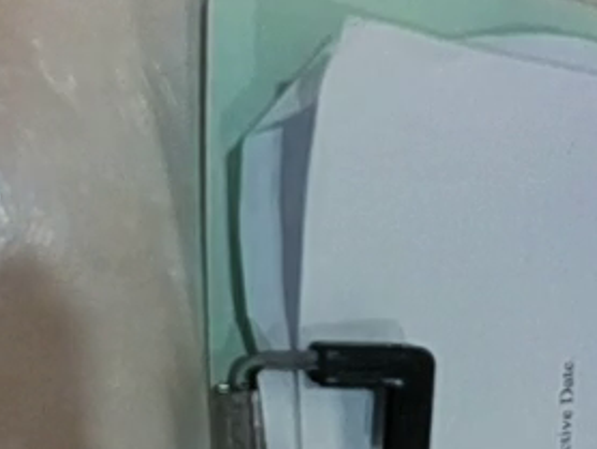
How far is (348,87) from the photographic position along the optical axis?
104 millimetres

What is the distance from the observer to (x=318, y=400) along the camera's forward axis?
0.095 metres

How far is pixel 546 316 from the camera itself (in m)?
0.117

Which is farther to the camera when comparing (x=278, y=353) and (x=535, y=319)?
(x=535, y=319)

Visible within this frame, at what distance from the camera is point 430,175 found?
0.358 ft

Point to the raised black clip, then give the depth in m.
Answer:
(385, 396), 0.097 m

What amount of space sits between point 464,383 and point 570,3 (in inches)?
3.24

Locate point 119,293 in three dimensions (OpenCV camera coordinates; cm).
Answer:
(-2.3, 0.9, 9.3)

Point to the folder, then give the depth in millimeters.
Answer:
[269,13], 107 millimeters

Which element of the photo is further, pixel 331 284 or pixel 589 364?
pixel 589 364

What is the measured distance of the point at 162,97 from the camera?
9.9 centimetres

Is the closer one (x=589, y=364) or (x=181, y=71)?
(x=181, y=71)

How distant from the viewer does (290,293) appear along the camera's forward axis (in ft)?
0.322

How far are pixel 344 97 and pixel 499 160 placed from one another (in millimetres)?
30

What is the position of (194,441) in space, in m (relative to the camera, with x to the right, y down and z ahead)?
(-0.014, 0.029, 0.096)

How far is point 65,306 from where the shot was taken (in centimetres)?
9.0

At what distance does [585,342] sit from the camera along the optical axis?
121 millimetres

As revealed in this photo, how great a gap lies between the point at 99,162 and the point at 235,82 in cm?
2.3

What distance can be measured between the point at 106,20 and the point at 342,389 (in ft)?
0.197
